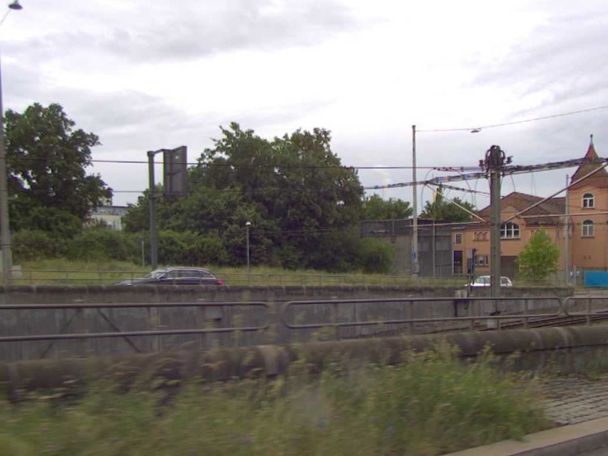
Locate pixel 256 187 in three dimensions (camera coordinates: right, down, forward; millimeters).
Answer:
(-4555, -3654, 55120)

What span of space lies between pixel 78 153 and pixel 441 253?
46.3 m

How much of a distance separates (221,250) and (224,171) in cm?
1156

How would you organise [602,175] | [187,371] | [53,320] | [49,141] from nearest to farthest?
[187,371]
[53,320]
[49,141]
[602,175]

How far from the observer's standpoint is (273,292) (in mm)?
23166

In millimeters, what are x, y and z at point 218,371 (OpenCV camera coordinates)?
(-769, 1237, 5072)

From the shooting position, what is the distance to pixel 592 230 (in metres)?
83.4

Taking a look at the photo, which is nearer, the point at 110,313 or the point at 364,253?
the point at 110,313

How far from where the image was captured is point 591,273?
235 feet

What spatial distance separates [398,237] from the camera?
213ft

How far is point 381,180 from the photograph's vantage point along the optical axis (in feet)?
75.3

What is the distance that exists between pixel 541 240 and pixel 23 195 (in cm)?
5013

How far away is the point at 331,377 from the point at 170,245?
4198cm

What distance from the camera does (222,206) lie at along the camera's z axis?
5098cm

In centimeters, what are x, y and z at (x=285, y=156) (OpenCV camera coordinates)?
(-186, -665, 5773)

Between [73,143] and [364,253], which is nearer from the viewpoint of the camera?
[73,143]

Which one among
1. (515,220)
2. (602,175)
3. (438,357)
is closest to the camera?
(438,357)

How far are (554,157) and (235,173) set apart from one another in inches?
1534

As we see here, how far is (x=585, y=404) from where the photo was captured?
20.3 feet

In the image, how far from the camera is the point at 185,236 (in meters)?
48.1

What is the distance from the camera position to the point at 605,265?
70.4 metres

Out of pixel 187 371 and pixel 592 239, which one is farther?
pixel 592 239

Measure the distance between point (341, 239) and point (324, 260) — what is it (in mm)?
3253
